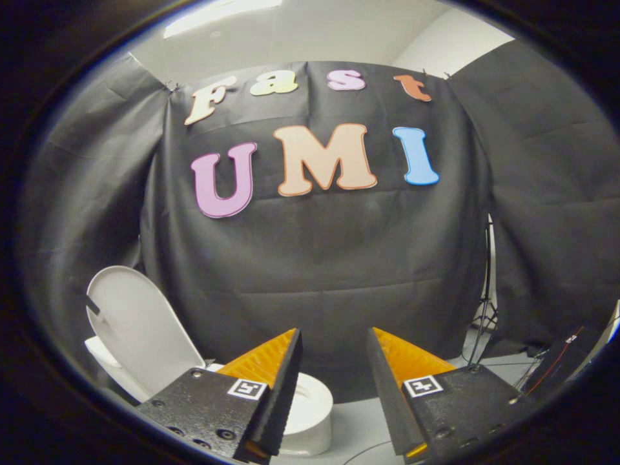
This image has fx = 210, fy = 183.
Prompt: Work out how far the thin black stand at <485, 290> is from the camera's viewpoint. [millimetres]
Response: Looks like 678 millimetres.

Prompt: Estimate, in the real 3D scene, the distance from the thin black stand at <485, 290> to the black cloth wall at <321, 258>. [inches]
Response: About 32.0 inches, straight-line.

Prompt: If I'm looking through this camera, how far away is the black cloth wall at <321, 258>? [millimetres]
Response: 648 millimetres or so.

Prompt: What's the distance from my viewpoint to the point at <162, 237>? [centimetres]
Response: Looks like 65.3 centimetres.

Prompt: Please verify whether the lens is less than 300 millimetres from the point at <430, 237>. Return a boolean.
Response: False

